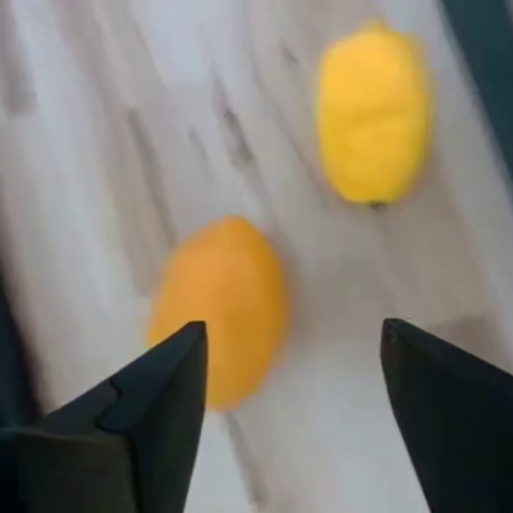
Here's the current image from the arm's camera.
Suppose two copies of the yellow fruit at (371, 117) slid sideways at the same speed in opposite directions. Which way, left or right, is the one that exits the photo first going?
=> right
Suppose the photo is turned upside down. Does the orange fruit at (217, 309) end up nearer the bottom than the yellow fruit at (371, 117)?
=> no
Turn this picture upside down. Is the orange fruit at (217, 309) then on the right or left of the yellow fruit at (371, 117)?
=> right
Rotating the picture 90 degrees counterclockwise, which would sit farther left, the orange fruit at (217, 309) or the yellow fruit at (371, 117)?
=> the yellow fruit
